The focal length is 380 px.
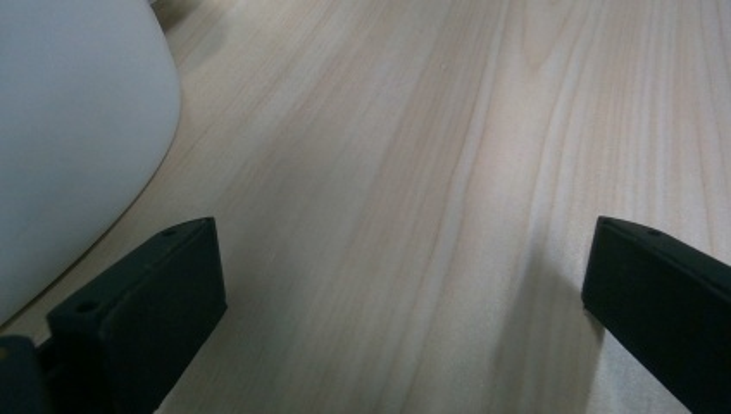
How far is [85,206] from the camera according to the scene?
0.093 m

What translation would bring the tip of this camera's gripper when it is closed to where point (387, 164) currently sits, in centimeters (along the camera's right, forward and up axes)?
(-0.3, 0.2, 2.1)

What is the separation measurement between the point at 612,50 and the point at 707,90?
34mm

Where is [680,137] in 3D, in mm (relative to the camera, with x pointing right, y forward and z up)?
(104, 122, 23)

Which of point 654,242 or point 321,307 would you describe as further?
point 321,307

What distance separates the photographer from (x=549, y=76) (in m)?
0.134

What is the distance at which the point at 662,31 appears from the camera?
145 millimetres

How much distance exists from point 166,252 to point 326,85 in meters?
0.083

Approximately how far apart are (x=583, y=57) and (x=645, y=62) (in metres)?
0.023

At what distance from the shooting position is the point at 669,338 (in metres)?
0.061

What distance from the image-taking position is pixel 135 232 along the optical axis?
105 millimetres

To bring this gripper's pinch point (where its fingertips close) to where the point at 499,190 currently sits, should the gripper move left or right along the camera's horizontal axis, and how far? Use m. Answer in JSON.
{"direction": "right", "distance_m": 0.030}

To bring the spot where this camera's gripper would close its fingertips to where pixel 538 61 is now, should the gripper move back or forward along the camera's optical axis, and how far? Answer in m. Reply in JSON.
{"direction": "forward", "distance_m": 0.024}

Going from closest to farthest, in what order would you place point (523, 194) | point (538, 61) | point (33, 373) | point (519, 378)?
point (33, 373) → point (519, 378) → point (523, 194) → point (538, 61)

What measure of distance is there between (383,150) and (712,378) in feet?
0.293

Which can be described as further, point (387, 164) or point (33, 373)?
point (387, 164)

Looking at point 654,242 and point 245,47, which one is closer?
point 654,242

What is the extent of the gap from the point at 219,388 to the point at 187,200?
0.173 ft

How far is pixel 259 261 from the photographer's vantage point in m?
0.101

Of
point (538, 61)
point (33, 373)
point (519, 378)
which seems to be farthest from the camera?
point (538, 61)

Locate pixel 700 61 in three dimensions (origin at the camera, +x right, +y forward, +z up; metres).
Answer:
(0.125, 0.138, 0.054)

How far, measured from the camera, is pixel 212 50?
0.449 feet

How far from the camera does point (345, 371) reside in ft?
0.293

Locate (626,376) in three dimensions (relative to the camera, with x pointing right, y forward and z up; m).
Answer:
(0.063, 0.090, -0.041)

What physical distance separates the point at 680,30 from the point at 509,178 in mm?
105

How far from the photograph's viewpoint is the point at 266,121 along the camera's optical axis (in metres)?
0.123

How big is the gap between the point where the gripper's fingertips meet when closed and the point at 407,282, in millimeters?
19
